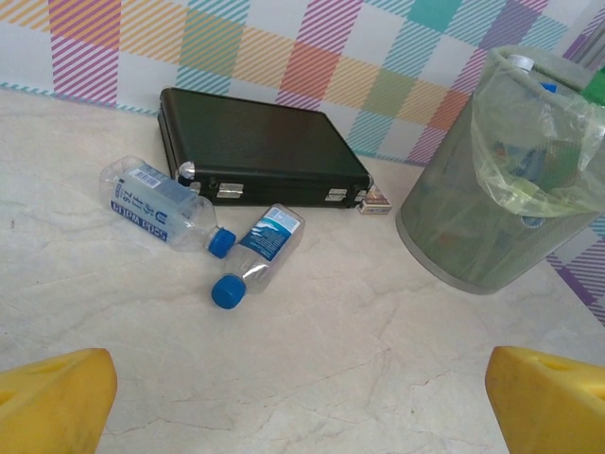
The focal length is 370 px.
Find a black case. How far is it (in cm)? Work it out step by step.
Position in the image: (242, 151)
Endpoints: (164, 140), (369, 174)
Apparent size = sqrt((369 - 164)^2 + (174 - 140)^2) = 208 px
Real size: about 30.5 cm
Distance = focal length * real size / apparent size = 370 * 30.5 / 208 = 54.3 cm
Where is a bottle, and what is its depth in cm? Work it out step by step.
Position in the image: (135, 189)
Endpoints: (103, 169), (229, 248)
Apparent size = sqrt((229 - 103)^2 + (248 - 169)^2) = 149 px
Real size: about 16.2 cm
Distance = focal length * real size / apparent size = 370 * 16.2 / 149 = 40.2 cm
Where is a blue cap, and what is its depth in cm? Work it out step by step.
Position in the image: (230, 288)
Endpoints: (216, 303), (241, 279)
Apparent size = sqrt((241 - 216)^2 + (303 - 279)^2) = 35 px
Real size: about 3.5 cm
Distance = focal length * real size / apparent size = 370 * 3.5 / 35 = 37.0 cm
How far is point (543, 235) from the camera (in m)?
0.478
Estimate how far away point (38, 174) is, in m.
0.433
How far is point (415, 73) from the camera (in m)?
0.710
